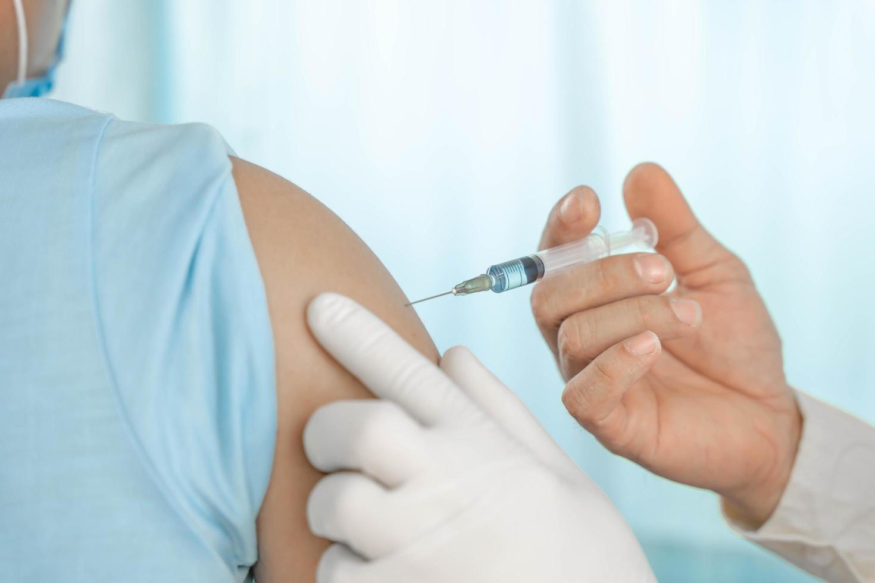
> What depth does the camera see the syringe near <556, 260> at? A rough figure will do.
~48 centimetres.
